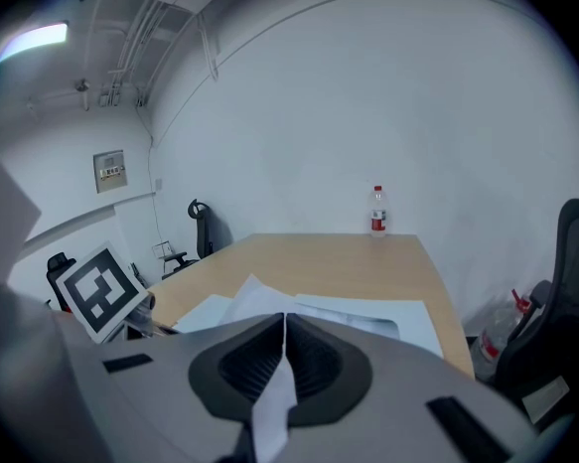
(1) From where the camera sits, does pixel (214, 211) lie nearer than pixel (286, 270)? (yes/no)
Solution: No
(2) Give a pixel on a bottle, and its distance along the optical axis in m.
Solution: (378, 210), 0.60 metres
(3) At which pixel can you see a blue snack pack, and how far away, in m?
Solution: Can't see any blue snack pack
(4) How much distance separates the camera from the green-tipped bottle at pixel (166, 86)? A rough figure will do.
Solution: Not found
